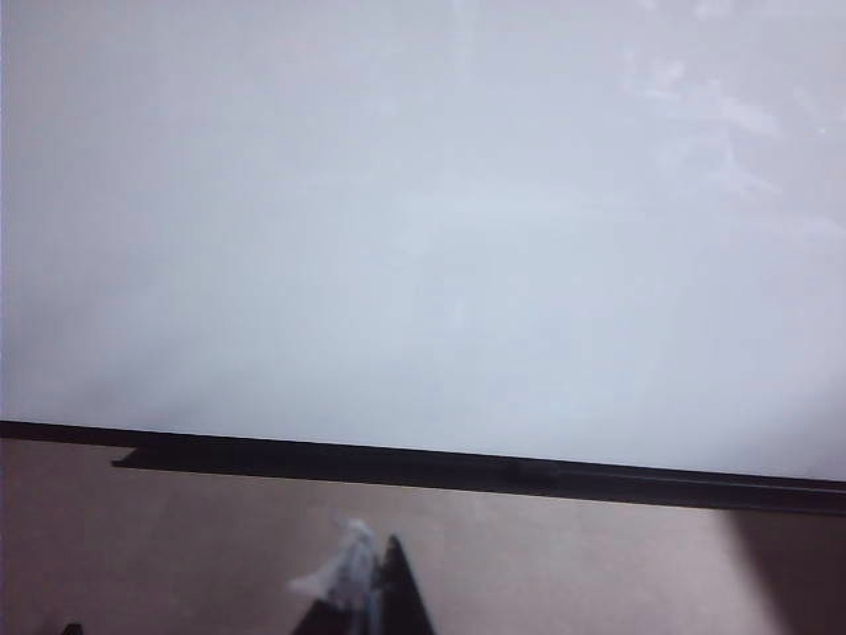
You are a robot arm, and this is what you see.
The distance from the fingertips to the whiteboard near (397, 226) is 31cm.
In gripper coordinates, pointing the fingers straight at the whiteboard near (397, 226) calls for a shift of 2cm left and 6cm down.
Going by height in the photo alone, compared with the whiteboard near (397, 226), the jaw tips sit lower.
